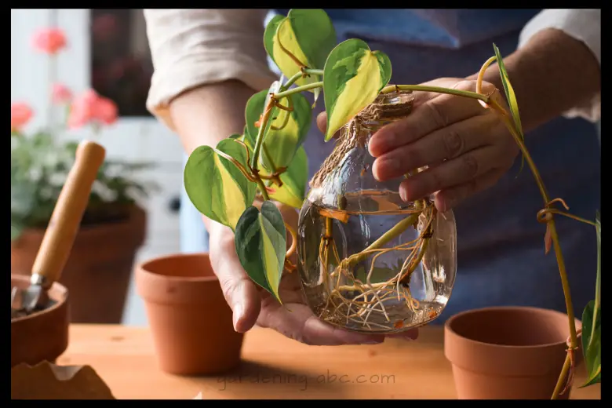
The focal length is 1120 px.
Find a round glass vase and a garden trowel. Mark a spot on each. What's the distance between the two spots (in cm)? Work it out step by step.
Round glass vase: at (373, 238), depth ≈ 67.8 cm
Garden trowel: at (60, 231), depth ≈ 87.5 cm
Offset in the image plane ≈ 23.3 cm
Depth offset = 87.5 - 67.8 = 19.7 cm
Total distance = √(offset in the image plane² + depth offset²) = √(23.3² + 19.7²) = 30.5 cm
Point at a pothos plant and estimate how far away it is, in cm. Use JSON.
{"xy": [288, 166], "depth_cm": 71.0}
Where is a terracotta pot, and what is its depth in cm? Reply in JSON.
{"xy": [507, 352], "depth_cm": 76.1}
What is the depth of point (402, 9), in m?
1.069
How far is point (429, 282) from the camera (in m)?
0.701
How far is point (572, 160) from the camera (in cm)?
112.3
